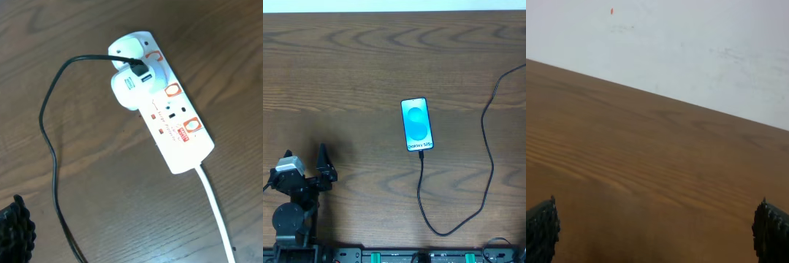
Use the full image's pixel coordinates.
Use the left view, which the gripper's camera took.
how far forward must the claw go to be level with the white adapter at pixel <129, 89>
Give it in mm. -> It's 227 millimetres.
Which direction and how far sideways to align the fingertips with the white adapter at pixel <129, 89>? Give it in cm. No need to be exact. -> Maybe 2 centimetres to the left.
